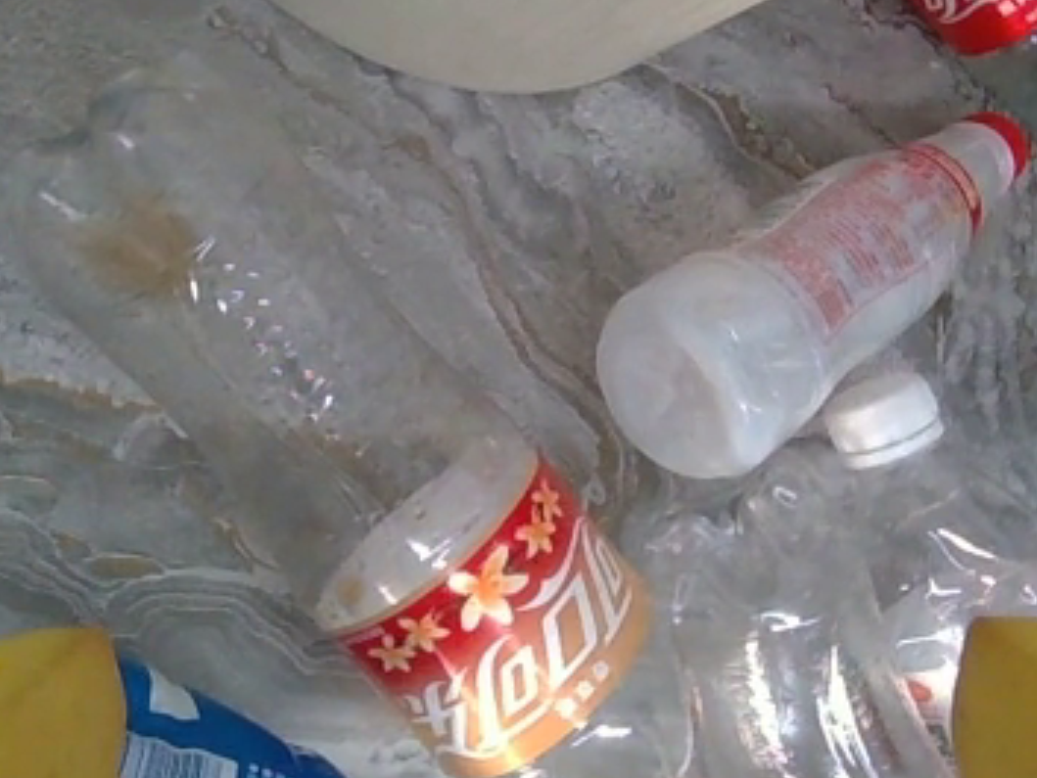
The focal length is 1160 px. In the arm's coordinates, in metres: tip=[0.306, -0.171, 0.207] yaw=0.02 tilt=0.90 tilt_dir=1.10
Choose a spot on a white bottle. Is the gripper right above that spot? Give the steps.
White bottle: pixel (962, 547)
Spot straight below the gripper: (86, 650)
Offset right in the picture ≈ 0.246 m
Offset up in the picture ≈ 0.030 m
Picture right, in the arm's axes = (cos(yaw), sin(yaw)) = (cos(0.02), sin(0.02)) = (1.000, 0.020)
Picture up, in the arm's axes = (-sin(yaw), cos(yaw)) = (-0.020, 1.000)
Move = offset right × picture right + offset up × picture up = 0.246 × (1.000, 0.020) + 0.030 × (-0.020, 1.000) = (0.245, 0.035) m
New position = tip + move = (0.306, -0.171) + (0.245, 0.035) = (0.551, -0.136) m
Distance to move = √(0.245² + 0.035²) = 0.247 m
Lined up (within 0.02 m)? 0.247 ≥ 0.02, so no
